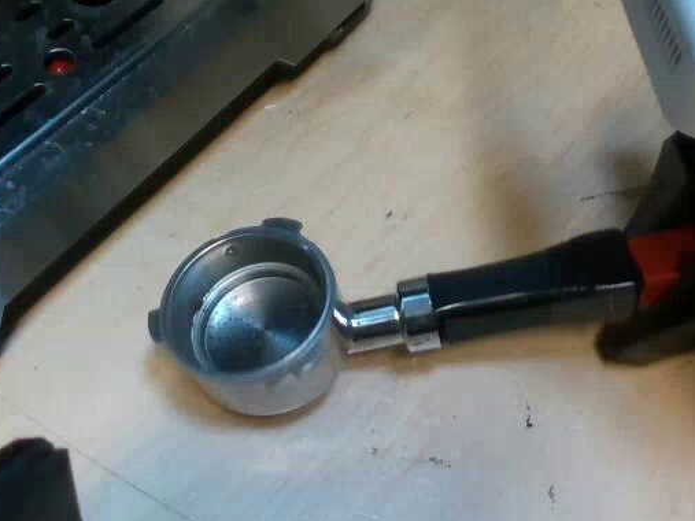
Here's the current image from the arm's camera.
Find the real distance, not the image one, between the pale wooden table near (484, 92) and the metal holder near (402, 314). roughly 15.8cm
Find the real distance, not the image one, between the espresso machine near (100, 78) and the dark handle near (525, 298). roughly 16.8cm
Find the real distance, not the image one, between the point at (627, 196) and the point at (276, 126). roughly 15.9cm
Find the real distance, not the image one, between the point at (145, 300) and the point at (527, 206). roughly 16.4cm
